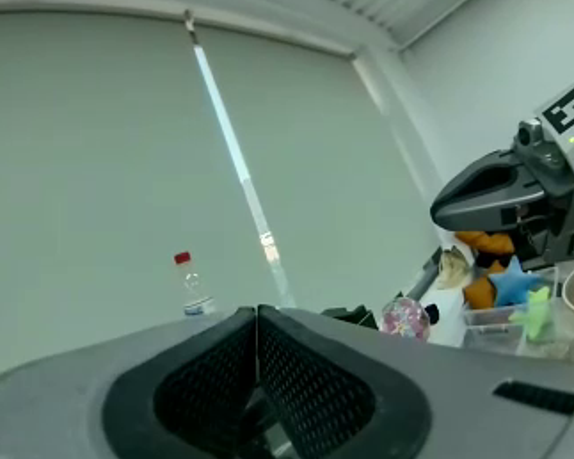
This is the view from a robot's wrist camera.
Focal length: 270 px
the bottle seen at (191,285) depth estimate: 20.3 inches
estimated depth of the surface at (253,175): 48.4 inches
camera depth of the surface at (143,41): 38.8 inches
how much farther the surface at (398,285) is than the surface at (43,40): 43.0 inches
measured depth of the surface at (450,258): 78.5 inches
